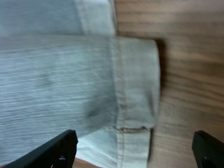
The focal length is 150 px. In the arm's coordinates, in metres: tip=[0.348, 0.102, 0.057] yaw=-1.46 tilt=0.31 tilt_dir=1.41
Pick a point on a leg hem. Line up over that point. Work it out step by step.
Leg hem: pixel (136, 84)
Going straight down, the gripper lands at: (153, 97)
Error right in the picture ~ -0.019 m
Error up in the picture ~ 0.012 m
Picture right, in the arm's axes = (cos(yaw), sin(yaw)) = (cos(-1.46), sin(-1.46)) = (0.111, -0.994)
Picture up, in the arm's axes = (-sin(yaw), cos(yaw)) = (0.994, 0.111)
Move = error right * picture right + error up * picture up = -0.019 * (0.111, -0.994) + 0.012 * (0.994, 0.111) = (0.010, 0.020) m
New position = tip + move = (0.348, 0.102) + (0.010, 0.020) = (0.358, 0.122) m
Length of the move = sqrt(0.010**2 + 0.020**2) = 0.022 m
Lined up to begin with (within 0.02 m)? 0.022 >= 0.02, so no
